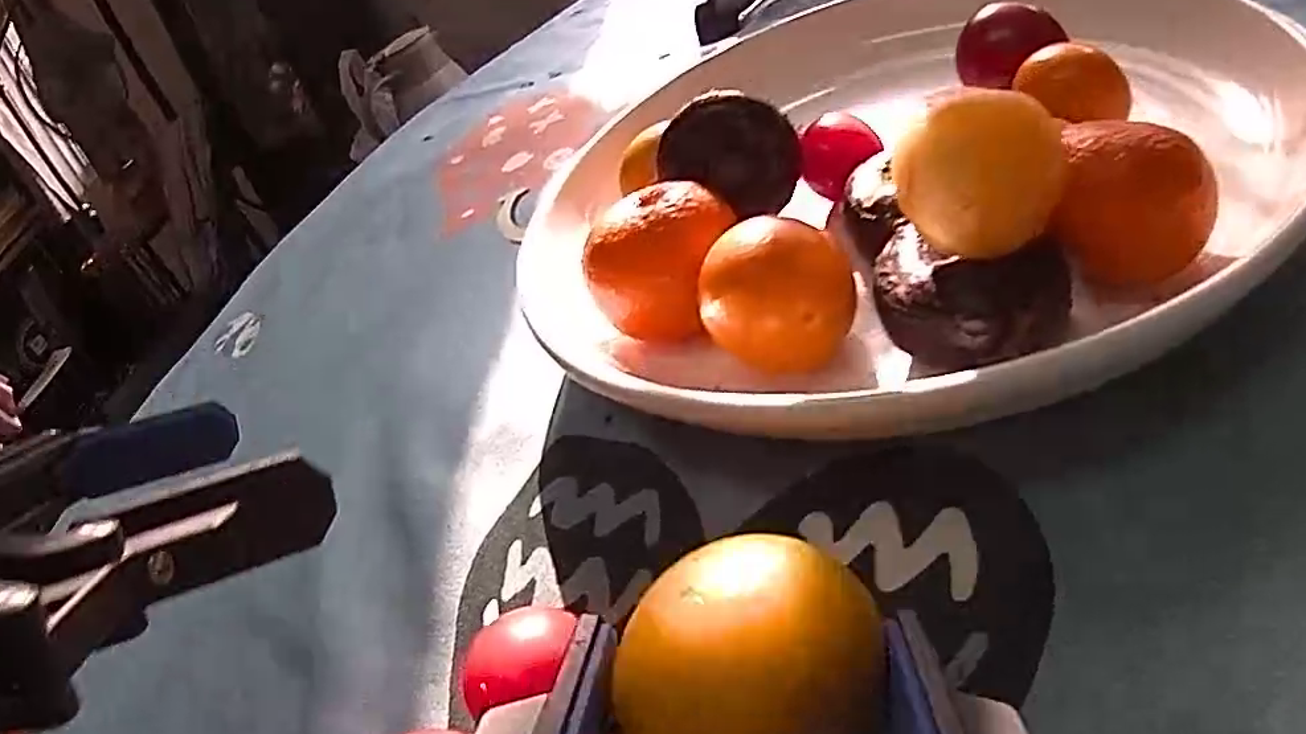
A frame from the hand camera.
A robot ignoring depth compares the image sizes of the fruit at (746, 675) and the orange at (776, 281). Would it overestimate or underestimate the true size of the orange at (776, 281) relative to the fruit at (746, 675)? underestimate
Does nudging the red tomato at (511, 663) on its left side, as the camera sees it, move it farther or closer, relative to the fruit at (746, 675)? closer
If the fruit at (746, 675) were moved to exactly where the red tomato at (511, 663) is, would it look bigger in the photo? no
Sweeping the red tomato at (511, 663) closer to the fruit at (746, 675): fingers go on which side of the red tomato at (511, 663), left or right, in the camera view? left
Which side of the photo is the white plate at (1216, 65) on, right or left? right
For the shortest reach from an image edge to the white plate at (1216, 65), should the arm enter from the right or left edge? right
